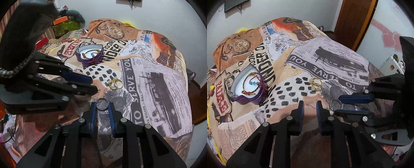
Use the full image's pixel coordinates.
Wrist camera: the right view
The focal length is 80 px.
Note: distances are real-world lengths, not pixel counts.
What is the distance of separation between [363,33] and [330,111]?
119.6 cm

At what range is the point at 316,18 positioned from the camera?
4.210 feet

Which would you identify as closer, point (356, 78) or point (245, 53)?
point (356, 78)

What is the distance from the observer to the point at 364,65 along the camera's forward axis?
225 millimetres

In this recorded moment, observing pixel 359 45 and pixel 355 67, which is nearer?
pixel 355 67

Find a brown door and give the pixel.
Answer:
(353, 19)

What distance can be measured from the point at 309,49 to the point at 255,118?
9.05 inches

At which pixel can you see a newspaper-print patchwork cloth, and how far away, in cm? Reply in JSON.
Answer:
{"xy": [336, 58], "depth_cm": 23.4}

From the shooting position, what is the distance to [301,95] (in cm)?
13.2

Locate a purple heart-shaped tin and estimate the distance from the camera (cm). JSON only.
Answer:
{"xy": [258, 100], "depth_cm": 13.7}

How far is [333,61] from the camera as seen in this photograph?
0.726ft

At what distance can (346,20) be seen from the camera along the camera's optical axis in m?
1.270

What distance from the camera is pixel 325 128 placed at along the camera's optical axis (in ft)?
0.221

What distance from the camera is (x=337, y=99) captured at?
12.8 cm

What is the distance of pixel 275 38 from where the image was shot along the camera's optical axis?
292mm

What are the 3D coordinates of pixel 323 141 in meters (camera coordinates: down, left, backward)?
(0.076, -0.016, -0.082)

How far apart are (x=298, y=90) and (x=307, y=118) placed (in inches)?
2.03

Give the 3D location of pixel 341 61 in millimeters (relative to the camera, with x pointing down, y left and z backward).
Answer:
(-69, -96, -228)

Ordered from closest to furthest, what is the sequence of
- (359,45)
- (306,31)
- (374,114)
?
(374,114) → (306,31) → (359,45)

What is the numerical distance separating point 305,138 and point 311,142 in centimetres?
1.0
